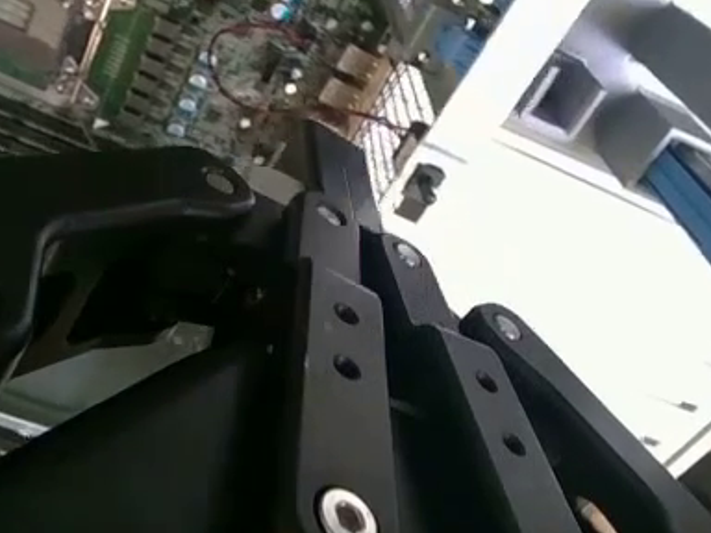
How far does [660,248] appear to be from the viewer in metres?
0.452

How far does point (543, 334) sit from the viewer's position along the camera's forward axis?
488 mm

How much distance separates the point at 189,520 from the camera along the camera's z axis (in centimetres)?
6.7

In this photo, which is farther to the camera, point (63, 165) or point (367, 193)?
point (367, 193)

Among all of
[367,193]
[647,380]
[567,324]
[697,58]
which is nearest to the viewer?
[367,193]

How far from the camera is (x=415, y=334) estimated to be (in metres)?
0.105

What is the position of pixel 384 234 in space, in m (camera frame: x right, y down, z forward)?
(0.005, -0.006, 0.123)

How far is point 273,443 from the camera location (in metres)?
0.074

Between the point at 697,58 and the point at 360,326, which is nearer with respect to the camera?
the point at 360,326

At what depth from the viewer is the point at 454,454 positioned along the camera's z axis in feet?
0.284

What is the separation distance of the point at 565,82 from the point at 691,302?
0.655ft

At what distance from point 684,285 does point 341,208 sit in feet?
1.324

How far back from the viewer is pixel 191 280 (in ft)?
0.351

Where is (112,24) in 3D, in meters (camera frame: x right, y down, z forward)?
(-0.113, -0.112, 0.322)

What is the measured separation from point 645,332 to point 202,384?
0.460m

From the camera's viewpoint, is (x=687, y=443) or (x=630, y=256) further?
(x=687, y=443)

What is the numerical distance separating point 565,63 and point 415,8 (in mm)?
144

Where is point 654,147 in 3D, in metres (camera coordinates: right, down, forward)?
(0.143, -0.058, 0.359)

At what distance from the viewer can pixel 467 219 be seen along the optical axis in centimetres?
42.8

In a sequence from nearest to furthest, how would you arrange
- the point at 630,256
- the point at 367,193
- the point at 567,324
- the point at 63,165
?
the point at 63,165 → the point at 367,193 → the point at 630,256 → the point at 567,324

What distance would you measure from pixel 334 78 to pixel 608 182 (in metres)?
0.178

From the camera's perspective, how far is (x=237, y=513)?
0.230 ft

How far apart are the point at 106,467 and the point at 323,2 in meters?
0.291
